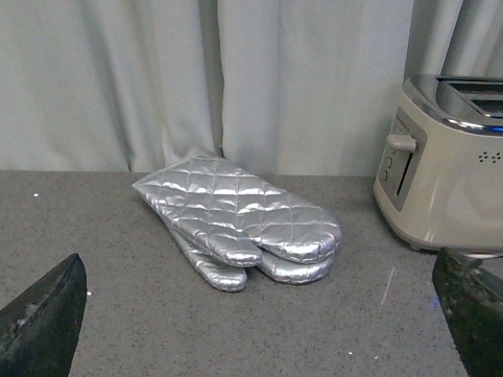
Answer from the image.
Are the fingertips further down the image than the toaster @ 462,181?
yes

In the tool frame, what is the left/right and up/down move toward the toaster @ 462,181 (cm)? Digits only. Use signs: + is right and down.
26.6, 15.8

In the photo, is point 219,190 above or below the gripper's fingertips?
above

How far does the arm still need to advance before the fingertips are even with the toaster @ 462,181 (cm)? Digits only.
32.3

